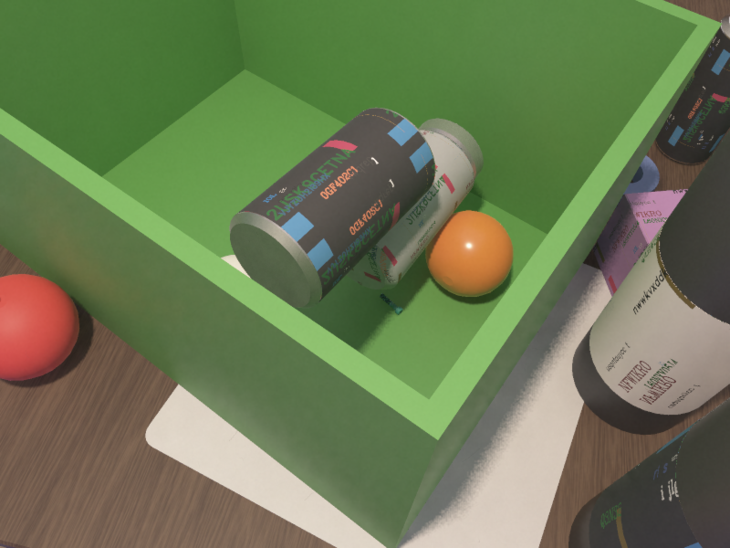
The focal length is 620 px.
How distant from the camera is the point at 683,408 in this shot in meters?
0.403

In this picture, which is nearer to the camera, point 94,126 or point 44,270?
point 44,270

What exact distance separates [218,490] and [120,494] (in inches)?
2.52

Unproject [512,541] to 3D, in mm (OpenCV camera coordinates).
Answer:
(96, 173, 402)

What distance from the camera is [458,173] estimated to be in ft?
1.464

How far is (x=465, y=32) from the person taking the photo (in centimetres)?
44.7

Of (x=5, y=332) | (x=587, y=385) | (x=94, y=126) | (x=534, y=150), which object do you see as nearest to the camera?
(x=5, y=332)

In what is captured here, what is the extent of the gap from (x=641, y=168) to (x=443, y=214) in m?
0.236

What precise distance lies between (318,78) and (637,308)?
0.362m

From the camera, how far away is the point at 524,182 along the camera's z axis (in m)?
0.513

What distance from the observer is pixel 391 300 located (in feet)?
1.628

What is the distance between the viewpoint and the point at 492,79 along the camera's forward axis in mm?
461

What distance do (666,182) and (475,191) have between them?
0.186 meters

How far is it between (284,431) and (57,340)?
0.610 ft

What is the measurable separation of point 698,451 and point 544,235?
29.9 cm

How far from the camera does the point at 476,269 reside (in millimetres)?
452

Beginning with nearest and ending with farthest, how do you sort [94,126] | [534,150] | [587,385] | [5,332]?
[5,332], [587,385], [534,150], [94,126]

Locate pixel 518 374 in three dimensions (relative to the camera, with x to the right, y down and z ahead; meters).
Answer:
(0.116, 0.076, 0.467)

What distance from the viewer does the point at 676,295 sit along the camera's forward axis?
1.086 ft

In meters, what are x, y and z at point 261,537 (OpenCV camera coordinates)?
(-0.067, 0.170, 0.399)

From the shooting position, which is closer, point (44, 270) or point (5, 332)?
point (5, 332)

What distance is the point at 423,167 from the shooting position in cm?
37.2
